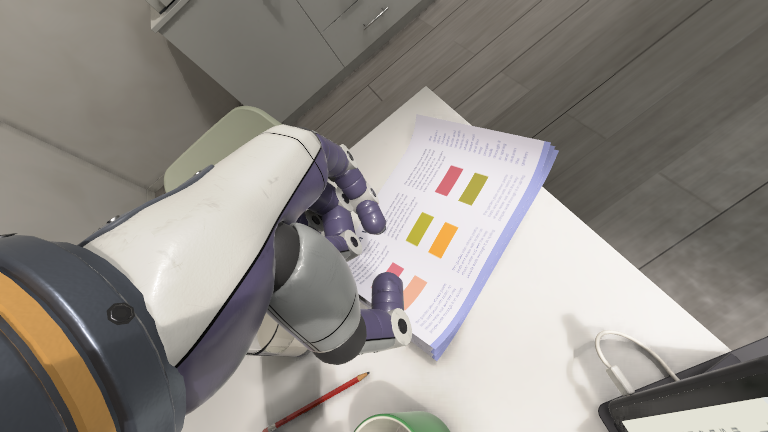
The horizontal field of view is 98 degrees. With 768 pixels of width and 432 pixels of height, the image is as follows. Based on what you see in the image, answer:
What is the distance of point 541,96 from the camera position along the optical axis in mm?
1337

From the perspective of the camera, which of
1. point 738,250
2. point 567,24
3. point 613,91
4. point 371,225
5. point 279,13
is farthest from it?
point 279,13

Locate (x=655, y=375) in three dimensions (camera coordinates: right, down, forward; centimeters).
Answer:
(24.3, 14.3, 29.8)

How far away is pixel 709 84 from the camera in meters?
1.07

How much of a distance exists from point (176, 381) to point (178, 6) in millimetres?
1848

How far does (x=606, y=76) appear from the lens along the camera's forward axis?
4.084 feet

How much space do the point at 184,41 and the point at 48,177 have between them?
120.8 cm

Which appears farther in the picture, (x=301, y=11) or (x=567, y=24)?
(x=301, y=11)

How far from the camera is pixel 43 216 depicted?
1722mm

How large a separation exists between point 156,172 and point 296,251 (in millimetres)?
2895

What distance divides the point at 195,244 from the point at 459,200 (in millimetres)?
414

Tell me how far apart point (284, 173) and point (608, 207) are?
1204 millimetres

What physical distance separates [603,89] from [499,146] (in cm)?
108.3

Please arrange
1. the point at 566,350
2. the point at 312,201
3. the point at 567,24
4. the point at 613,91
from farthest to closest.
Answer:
the point at 567,24
the point at 613,91
the point at 566,350
the point at 312,201

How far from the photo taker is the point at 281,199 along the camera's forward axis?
10.1 cm

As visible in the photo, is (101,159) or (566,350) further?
(101,159)

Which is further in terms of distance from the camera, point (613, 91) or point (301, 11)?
point (301, 11)

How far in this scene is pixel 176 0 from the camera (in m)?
1.44

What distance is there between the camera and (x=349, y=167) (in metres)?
0.18

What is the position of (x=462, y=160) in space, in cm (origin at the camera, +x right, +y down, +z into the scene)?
(11.4, -8.1, 48.4)

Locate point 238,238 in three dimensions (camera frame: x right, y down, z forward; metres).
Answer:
(-0.035, 0.005, 0.081)

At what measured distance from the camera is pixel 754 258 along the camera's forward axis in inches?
33.44

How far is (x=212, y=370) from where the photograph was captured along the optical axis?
73 millimetres
